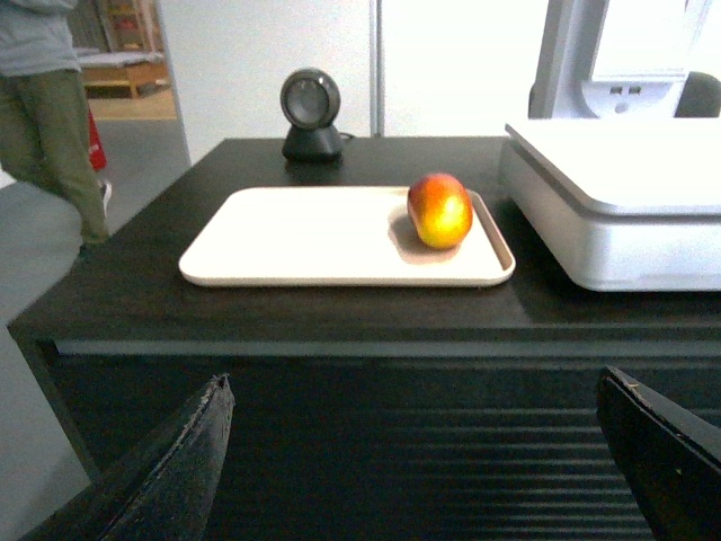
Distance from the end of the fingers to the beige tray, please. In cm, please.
I'd put it at 36.9 centimeters.

